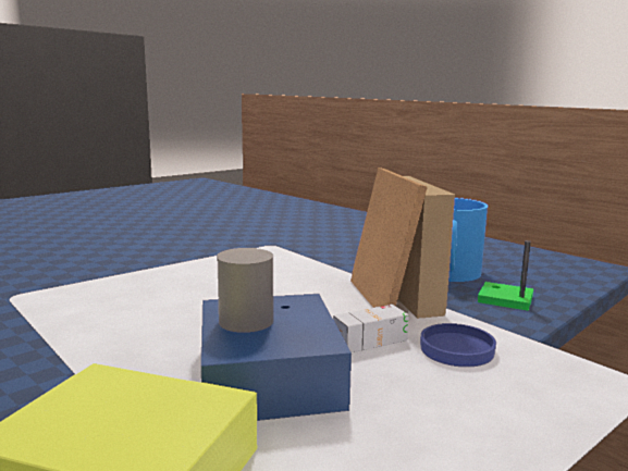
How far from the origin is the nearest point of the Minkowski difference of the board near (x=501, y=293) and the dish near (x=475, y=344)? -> around 4.2 in
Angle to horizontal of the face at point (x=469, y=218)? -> around 90 degrees
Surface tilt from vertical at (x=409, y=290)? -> around 0 degrees
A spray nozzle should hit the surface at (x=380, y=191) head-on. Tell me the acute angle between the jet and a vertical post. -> around 78 degrees
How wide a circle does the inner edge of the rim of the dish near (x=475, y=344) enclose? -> around 2.7 in
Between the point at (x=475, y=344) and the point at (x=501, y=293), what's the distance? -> around 5.8 in
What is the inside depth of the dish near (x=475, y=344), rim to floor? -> around 0.4 in
